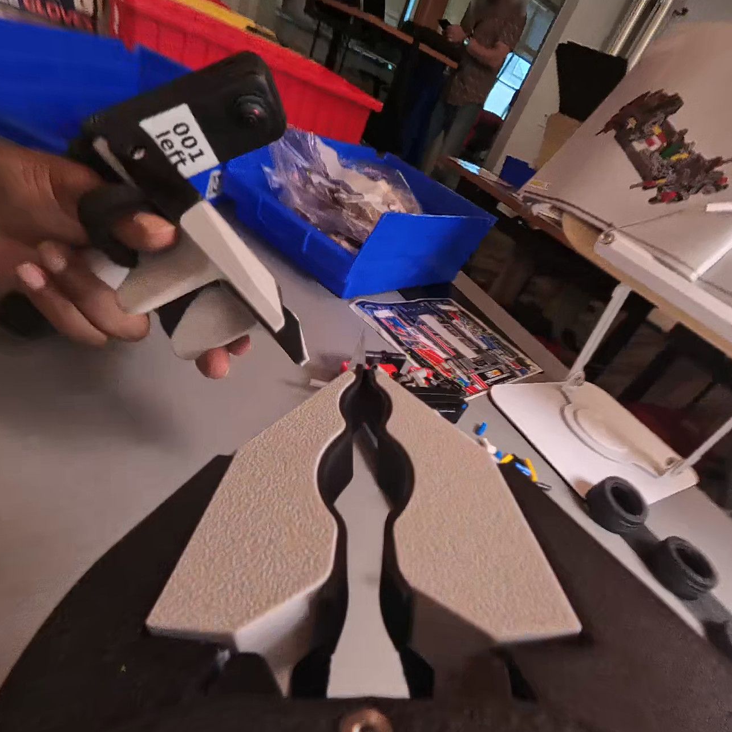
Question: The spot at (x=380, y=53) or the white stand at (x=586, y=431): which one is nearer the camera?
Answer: white stand at (x=586, y=431)

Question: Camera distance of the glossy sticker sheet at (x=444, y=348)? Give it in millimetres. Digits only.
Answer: 509

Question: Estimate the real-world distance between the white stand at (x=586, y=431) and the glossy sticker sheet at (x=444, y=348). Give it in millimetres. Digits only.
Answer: 168

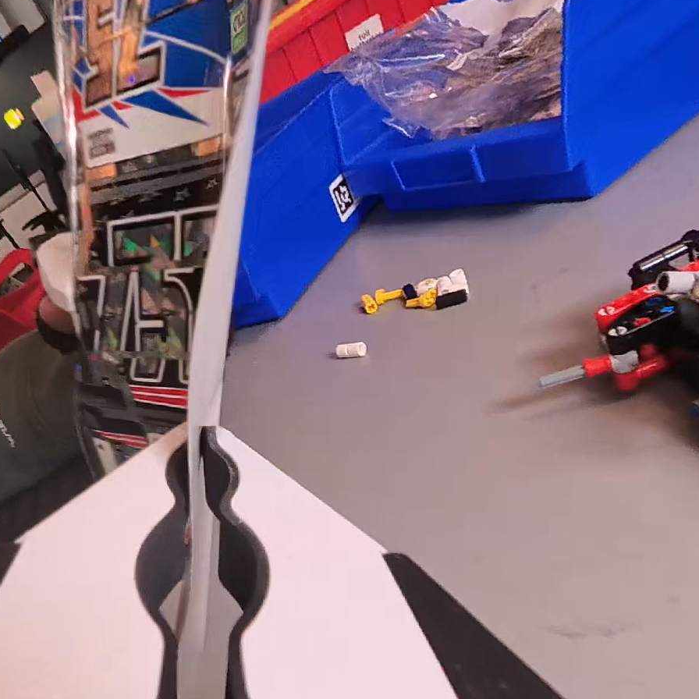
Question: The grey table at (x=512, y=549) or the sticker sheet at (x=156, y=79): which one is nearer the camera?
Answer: sticker sheet

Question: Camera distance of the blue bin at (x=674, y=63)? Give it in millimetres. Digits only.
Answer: 424

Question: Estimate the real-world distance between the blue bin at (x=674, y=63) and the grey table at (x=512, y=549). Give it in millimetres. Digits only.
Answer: 312

